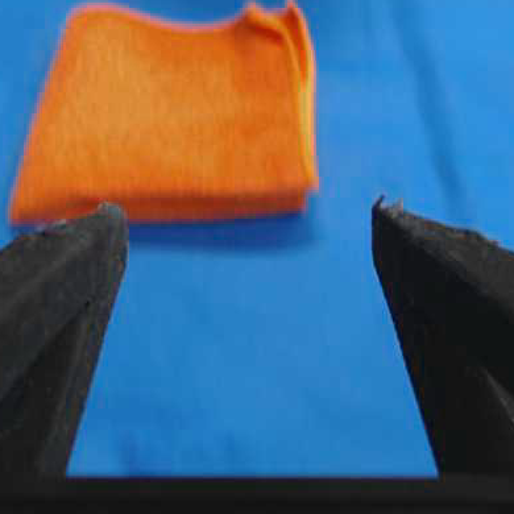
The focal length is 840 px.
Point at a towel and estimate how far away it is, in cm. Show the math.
Position in the image: (165, 119)
Edges: (34, 115), (312, 108)
Size in the image = √((312 - 34)² + (115 - 108)²) = 278 px
Real size ≈ 14.7 cm
Distance = focal length × real size / size in the image = 840 × 14.7 / 278 = 44.4 cm
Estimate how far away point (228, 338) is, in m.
0.352
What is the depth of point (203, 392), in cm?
33.6
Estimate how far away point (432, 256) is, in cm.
11.7
